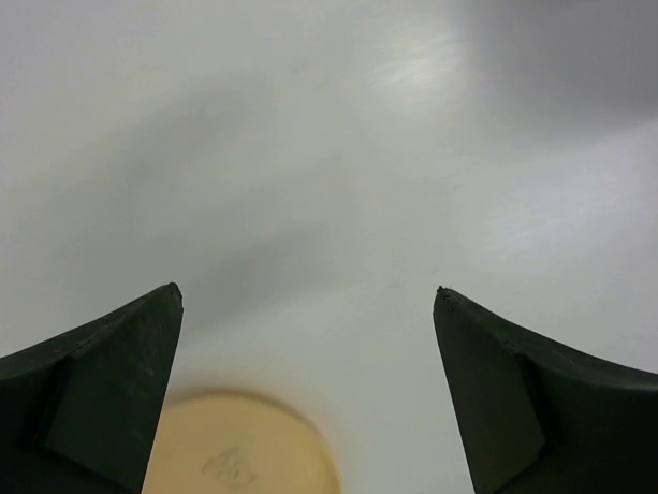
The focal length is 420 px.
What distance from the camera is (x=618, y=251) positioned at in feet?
1.020

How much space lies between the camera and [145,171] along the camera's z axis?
0.291 m

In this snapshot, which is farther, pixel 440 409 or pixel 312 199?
pixel 440 409

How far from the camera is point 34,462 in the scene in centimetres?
7.3

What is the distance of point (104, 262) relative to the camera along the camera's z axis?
0.316 m

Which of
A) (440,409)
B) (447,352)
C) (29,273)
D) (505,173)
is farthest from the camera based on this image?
(440,409)

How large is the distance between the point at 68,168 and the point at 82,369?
0.256 meters

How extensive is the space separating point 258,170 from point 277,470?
272 millimetres

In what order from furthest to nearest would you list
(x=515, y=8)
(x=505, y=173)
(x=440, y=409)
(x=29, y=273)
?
(x=440, y=409) → (x=29, y=273) → (x=505, y=173) → (x=515, y=8)

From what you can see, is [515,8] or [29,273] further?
[29,273]

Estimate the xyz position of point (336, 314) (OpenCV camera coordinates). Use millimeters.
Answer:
(6, 52, 328)

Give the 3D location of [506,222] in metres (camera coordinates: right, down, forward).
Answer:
(0.128, -0.018, 0.303)

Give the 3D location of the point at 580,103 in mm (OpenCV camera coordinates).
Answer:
(166, -95, 274)

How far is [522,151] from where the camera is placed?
0.286 meters

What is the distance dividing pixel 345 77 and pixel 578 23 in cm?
14.9

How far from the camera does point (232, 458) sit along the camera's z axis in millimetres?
376

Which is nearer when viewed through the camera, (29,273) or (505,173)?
(505,173)

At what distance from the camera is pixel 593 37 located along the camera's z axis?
0.857 feet

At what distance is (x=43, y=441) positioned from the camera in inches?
2.95

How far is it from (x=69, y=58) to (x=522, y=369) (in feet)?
1.025

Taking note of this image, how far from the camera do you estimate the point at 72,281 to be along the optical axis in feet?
1.055

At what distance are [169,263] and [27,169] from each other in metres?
0.116

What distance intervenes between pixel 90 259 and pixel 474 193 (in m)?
0.287
